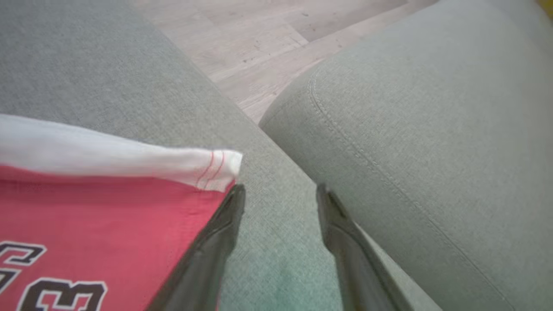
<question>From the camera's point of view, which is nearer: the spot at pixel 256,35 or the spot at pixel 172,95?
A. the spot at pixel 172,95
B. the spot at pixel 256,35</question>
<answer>A. the spot at pixel 172,95</answer>
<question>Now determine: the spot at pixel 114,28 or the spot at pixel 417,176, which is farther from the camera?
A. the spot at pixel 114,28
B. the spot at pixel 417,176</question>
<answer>B. the spot at pixel 417,176</answer>
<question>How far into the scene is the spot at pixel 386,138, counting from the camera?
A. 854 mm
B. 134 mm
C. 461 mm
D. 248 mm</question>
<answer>D. 248 mm</answer>
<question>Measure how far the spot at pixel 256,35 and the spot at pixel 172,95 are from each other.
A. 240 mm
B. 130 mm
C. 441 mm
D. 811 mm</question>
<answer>D. 811 mm</answer>
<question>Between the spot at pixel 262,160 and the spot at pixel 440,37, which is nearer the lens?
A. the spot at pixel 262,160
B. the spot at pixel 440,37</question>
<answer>A. the spot at pixel 262,160</answer>
